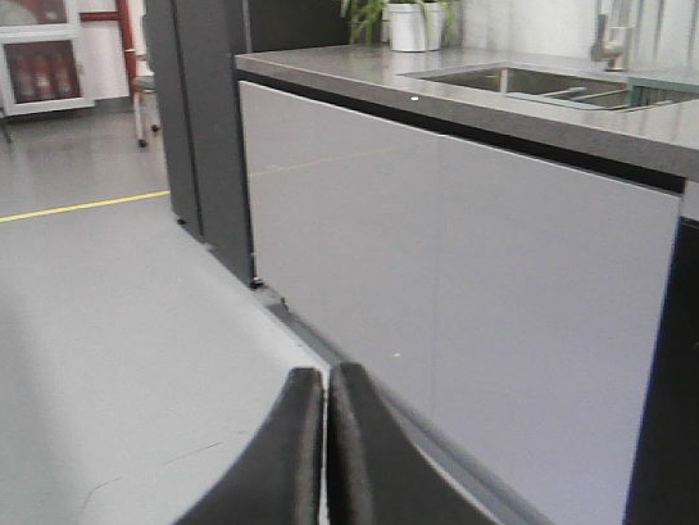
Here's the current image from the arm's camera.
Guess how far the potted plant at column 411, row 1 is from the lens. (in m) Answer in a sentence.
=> The picture puts the potted plant at column 411, row 1 at a depth of 1.83 metres.
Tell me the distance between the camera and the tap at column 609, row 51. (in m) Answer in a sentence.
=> The tap at column 609, row 51 sits 1.39 metres from the camera.
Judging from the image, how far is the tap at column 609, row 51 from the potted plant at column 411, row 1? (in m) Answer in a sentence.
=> Going straight from the tap at column 609, row 51 to the potted plant at column 411, row 1 covers 0.66 metres.
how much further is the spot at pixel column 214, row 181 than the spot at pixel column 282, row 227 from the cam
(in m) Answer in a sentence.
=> The depth of the spot at pixel column 214, row 181 exceeds that of the spot at pixel column 282, row 227 by 0.45 metres.
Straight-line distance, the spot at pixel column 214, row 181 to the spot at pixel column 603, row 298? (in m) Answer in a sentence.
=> A straight line from the spot at pixel column 214, row 181 to the spot at pixel column 603, row 298 would be 1.68 metres long.
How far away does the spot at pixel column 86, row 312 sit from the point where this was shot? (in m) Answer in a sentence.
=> The estimated depth of the spot at pixel column 86, row 312 from the camera is 2.16 metres.
